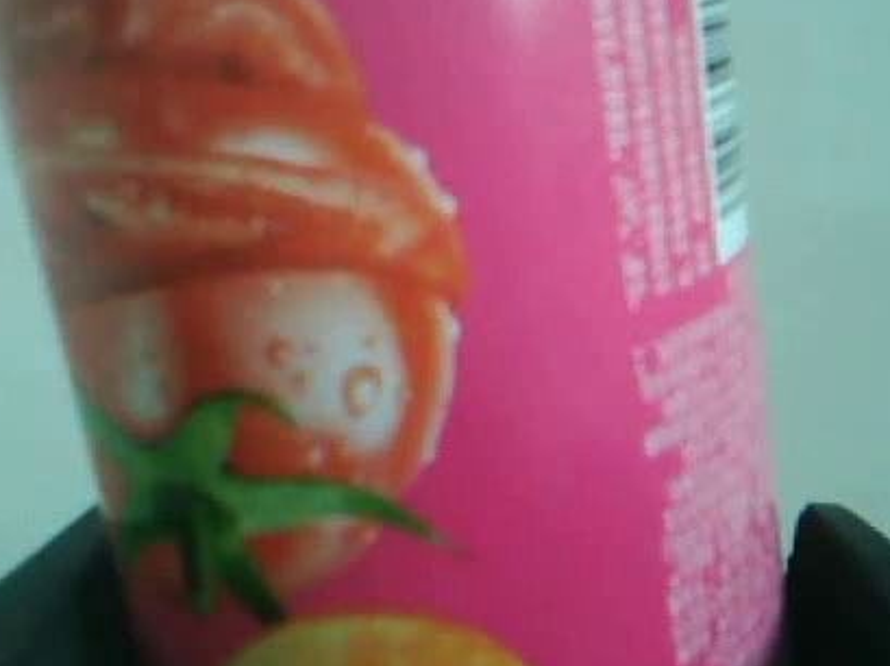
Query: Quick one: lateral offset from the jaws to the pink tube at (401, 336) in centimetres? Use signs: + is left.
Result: 0.6
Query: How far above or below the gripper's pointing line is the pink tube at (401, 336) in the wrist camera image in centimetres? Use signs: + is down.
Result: -4.3
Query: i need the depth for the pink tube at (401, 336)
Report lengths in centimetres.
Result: 7.4
